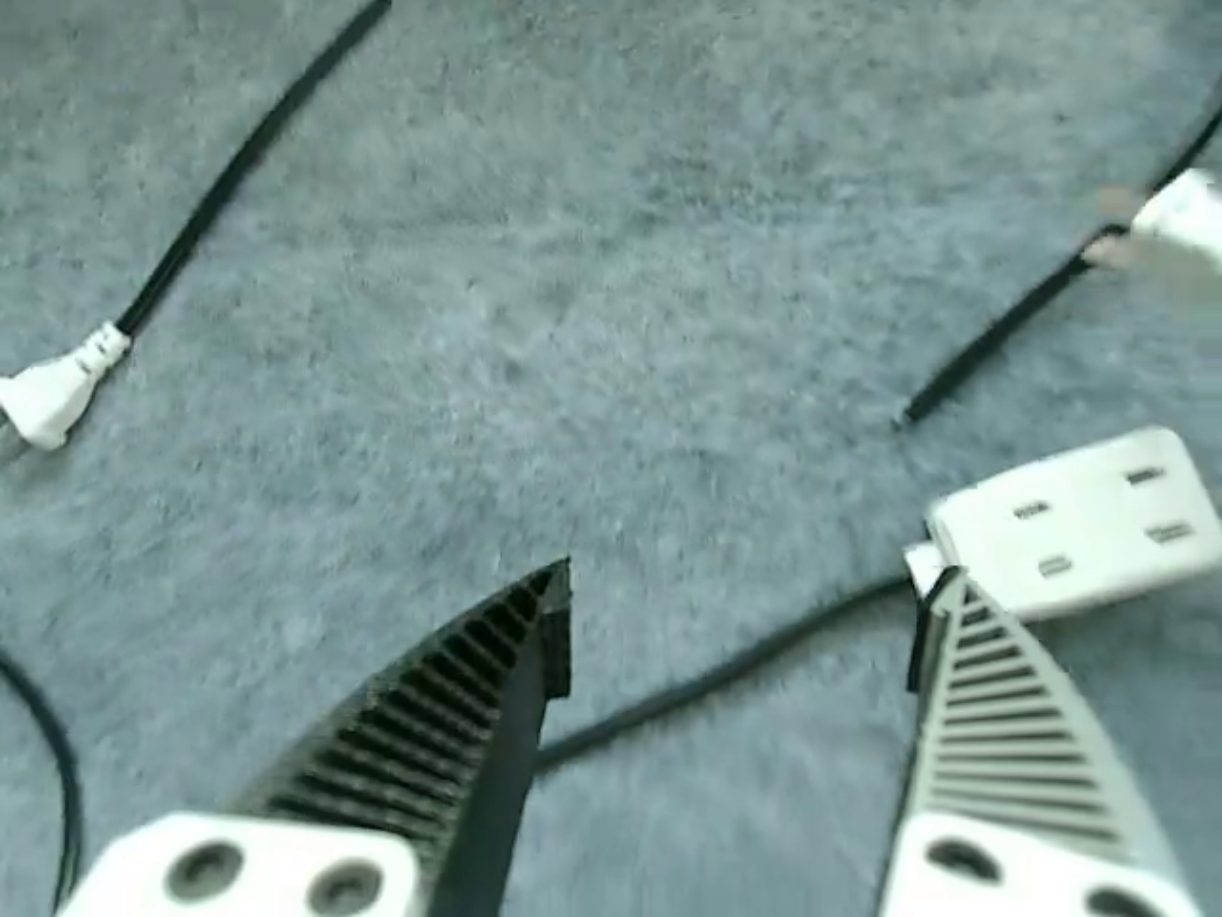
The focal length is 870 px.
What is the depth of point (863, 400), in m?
0.202
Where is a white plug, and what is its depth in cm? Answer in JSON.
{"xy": [1110, 520], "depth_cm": 16.4}
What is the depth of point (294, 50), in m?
0.248
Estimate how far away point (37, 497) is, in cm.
24.4
